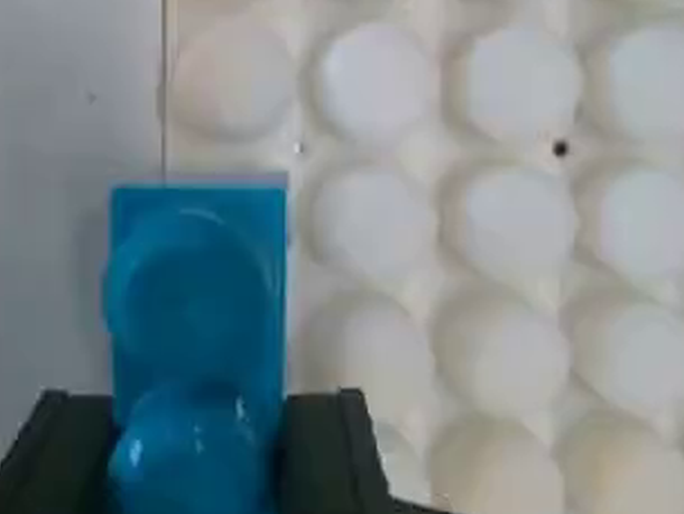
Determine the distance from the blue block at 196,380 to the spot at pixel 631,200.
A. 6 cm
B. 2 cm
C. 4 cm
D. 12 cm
D. 12 cm
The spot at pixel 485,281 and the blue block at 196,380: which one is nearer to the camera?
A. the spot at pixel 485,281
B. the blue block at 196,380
B. the blue block at 196,380
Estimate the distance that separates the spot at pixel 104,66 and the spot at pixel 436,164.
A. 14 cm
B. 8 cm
B. 8 cm
